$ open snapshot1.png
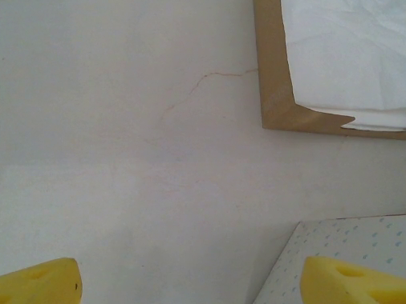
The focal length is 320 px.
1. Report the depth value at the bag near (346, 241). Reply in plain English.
It's 8.3 inches away.
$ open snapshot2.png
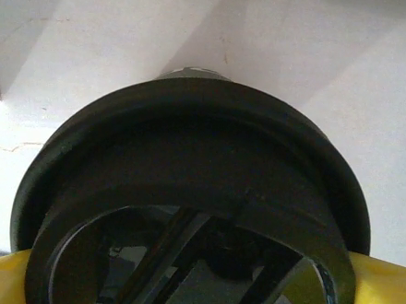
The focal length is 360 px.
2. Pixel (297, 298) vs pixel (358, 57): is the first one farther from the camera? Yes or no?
No.
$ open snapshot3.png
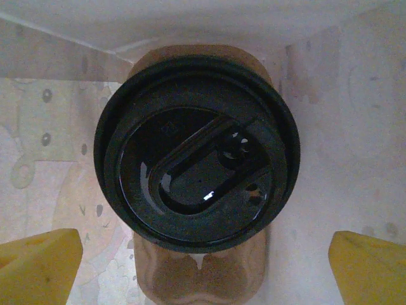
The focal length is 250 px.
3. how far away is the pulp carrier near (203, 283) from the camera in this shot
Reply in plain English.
It's 9.0 inches away.
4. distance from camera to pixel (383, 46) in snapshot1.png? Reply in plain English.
It's 12.8 inches away.
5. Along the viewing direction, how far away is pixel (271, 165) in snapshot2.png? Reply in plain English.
3.1 inches, roughly.
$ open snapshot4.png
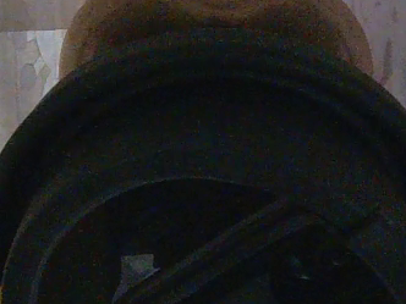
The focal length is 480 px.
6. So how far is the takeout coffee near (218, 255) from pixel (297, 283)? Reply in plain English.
Roughly 0.6 inches in a straight line.
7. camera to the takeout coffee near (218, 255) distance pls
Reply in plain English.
Depth: 2.9 inches.
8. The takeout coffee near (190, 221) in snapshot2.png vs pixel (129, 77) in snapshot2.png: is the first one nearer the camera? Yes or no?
Yes.
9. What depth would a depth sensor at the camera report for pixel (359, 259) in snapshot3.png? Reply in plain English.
Close to 3.0 inches.
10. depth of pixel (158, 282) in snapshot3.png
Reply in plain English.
Maybe 8.6 inches.
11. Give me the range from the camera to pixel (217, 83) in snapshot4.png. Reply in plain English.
Looks like 3.2 inches.
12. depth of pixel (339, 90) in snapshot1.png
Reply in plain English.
That's 11.5 inches.
